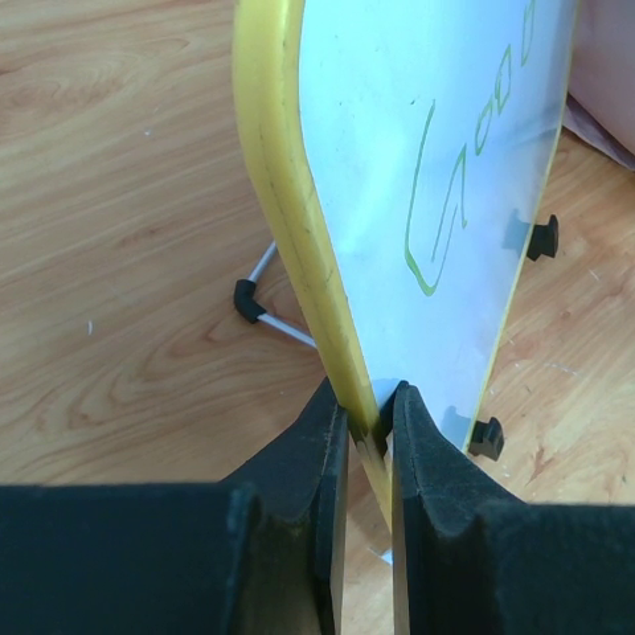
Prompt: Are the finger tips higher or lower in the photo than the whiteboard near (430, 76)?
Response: Lower

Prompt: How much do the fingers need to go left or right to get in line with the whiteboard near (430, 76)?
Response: Right 0.012 m

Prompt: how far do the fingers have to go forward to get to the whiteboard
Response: About 0.037 m

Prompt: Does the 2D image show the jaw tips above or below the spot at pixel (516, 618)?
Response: Above

